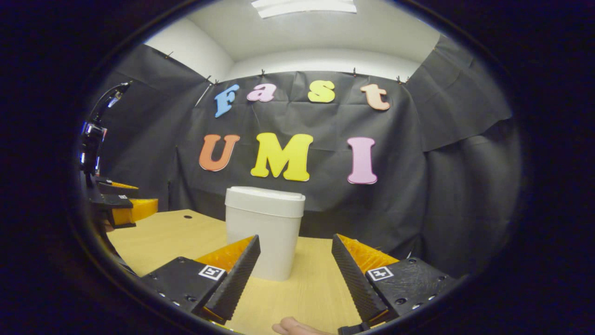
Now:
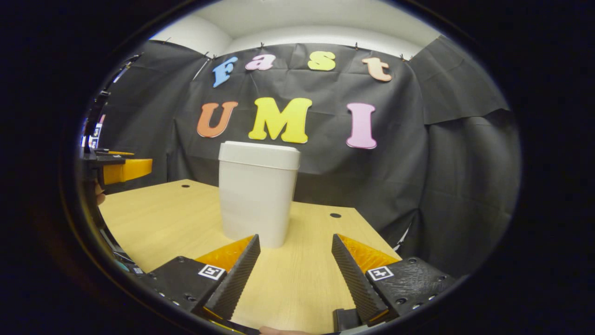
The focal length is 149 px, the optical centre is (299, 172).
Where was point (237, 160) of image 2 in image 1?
[244, 208]
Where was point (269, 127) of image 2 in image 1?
[271, 164]
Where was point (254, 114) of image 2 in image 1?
[256, 150]
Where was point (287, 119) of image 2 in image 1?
[288, 156]
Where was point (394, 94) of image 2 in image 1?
[393, 124]
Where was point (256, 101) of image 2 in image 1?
[258, 136]
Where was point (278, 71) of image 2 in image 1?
[279, 103]
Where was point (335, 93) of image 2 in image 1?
[335, 127]
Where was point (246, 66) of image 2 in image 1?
[248, 96]
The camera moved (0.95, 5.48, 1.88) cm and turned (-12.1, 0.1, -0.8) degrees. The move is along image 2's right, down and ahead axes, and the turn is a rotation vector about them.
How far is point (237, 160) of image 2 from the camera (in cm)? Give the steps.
Same point in image 1: (244, 208)
Lens distortion: too large to triangulate
Depth by eye ≈ 31.9 cm
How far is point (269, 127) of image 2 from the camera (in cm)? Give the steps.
Same point in image 1: (271, 164)
Lens distortion: too large to triangulate
Depth by eye ≈ 81.0 cm
